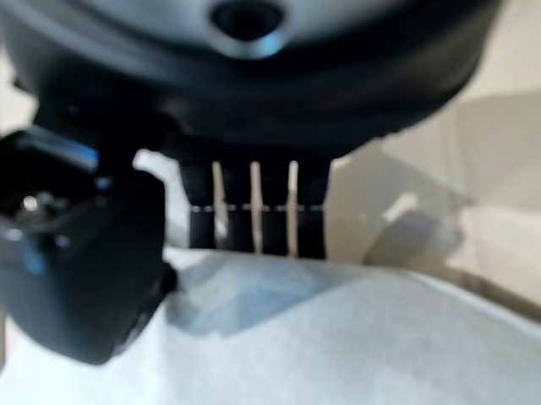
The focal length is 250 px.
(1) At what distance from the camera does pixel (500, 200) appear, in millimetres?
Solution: 128 millimetres
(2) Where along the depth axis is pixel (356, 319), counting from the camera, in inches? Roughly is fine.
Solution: 4 inches
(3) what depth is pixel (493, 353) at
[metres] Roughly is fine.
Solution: 0.09 metres
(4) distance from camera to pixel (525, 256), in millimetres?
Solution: 120 millimetres
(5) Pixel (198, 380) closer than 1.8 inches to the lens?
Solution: no
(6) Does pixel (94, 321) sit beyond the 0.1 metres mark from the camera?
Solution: no
